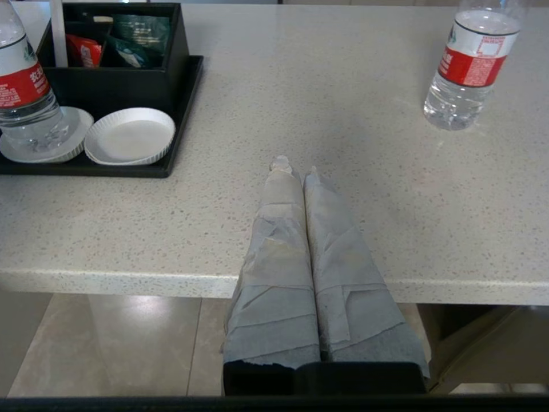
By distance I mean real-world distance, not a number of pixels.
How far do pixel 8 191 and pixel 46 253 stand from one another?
0.362ft

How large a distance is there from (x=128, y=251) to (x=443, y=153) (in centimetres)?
35.0

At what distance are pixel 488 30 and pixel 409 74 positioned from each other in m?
0.160

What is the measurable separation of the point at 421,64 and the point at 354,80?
0.112 metres

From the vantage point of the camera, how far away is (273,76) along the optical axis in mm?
527

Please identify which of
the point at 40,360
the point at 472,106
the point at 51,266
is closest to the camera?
the point at 51,266

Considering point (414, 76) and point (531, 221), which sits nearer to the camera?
point (531, 221)

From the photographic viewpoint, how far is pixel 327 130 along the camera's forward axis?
0.451 meters

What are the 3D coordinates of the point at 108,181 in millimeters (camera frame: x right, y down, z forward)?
(-179, -25, 390)

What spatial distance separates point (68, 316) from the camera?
104.3 centimetres

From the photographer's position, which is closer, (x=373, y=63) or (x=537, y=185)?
(x=537, y=185)

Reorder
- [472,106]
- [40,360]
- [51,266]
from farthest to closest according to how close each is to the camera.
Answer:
1. [40,360]
2. [472,106]
3. [51,266]

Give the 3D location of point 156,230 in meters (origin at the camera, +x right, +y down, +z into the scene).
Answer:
(-0.113, 0.025, 0.346)

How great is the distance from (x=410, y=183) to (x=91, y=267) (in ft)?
1.051

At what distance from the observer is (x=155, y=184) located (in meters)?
0.388

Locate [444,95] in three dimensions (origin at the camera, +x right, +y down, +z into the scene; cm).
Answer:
(19.6, -12.8, 43.9)

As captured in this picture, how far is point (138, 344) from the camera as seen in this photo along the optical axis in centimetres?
99.2

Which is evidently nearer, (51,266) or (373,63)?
(51,266)

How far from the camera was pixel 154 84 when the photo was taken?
17.15 inches

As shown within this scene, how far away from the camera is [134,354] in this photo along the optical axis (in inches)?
38.32

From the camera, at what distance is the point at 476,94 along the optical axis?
423mm

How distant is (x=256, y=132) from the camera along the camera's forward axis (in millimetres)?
446

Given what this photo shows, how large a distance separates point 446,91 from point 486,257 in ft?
0.670
